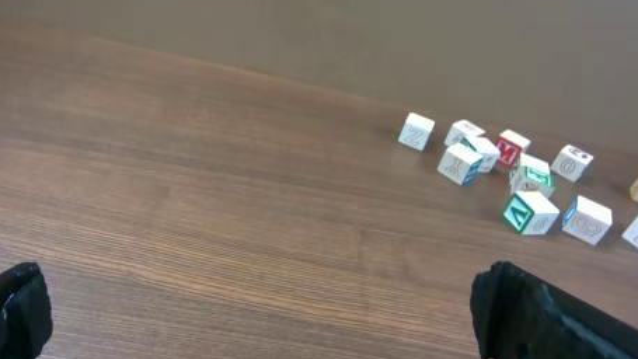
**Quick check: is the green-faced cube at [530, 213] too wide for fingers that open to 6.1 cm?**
no

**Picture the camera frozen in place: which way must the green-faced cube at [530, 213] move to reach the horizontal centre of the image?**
left

